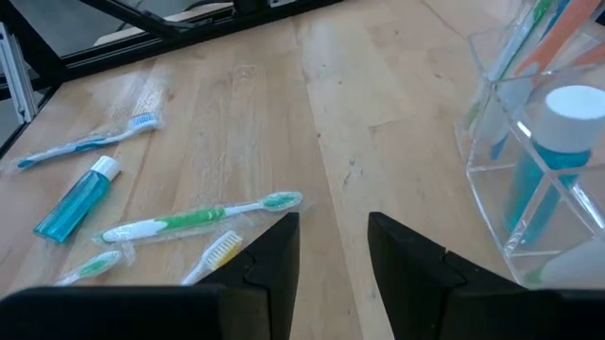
the blue white-capped tube @ (548, 150) side-to-side offset: 10.4 cm right
tool tip to the blue white-capped tube @ (548, 150) along axis: 4.1 cm
